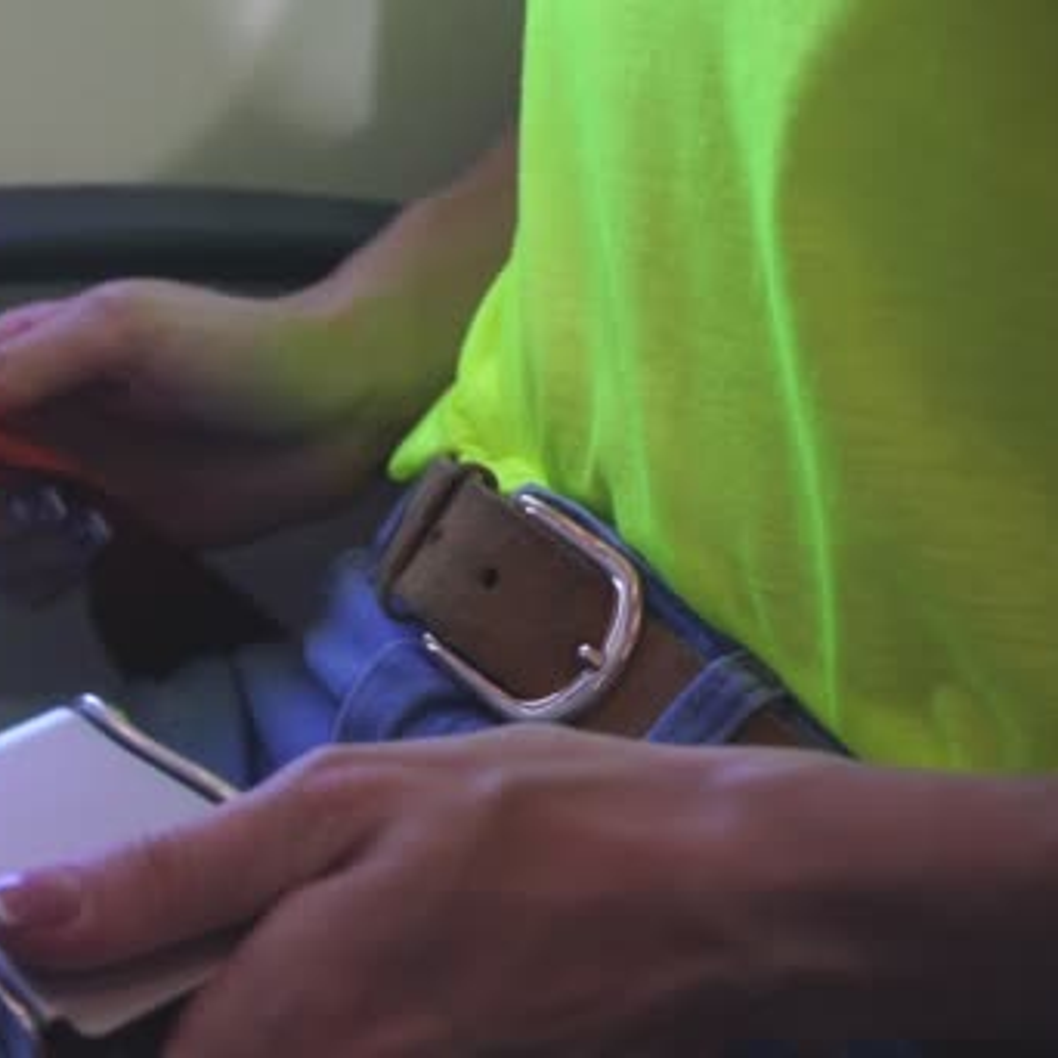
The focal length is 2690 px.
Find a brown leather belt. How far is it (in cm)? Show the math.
Pixel: (536, 610)
Edge pixels: (400, 521), (802, 744)
Size in the image = sqrt((802 - 400)^2 + (744 - 521)^2) = 460 px
Physical size: about 12.0 cm
Distance from the camera = focal length * physical size / size in the image = 2690 * 12.0 / 460 = 70.2 cm
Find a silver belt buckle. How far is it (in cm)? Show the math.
Pixel: (586, 654)
Edge pixels: (518, 719), (610, 546)
Size in the image = sqrt((610 - 518)^2 + (719 - 546)^2) = 196 px
Physical size: about 5.0 cm
Distance from the camera = focal length * physical size / size in the image = 2690 * 5.0 / 196 = 68.6 cm
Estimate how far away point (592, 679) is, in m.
0.682
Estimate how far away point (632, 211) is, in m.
0.698
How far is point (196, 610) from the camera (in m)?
0.818
